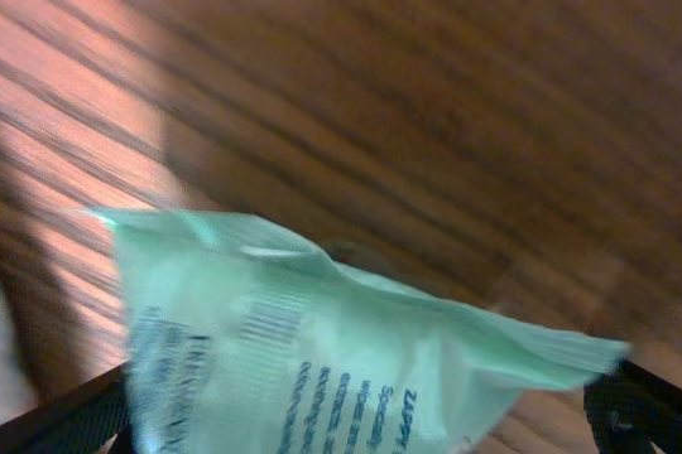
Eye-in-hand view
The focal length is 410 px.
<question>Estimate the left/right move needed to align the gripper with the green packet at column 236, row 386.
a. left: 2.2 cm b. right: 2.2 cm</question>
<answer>a</answer>
